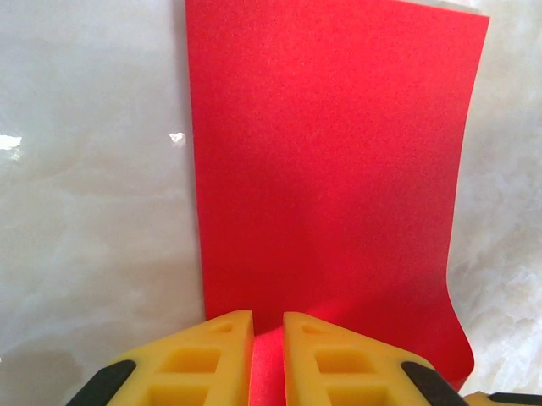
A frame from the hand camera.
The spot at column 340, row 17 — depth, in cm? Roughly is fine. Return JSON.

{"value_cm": 8}

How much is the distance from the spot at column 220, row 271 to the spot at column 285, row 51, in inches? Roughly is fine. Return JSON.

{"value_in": 2}

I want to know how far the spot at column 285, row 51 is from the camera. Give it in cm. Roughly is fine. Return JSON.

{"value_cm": 8}

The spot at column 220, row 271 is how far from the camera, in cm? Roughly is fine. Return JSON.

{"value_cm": 9}

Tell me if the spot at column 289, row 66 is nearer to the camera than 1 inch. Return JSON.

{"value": false}

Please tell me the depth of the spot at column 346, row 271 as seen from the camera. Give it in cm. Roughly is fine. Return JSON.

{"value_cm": 10}

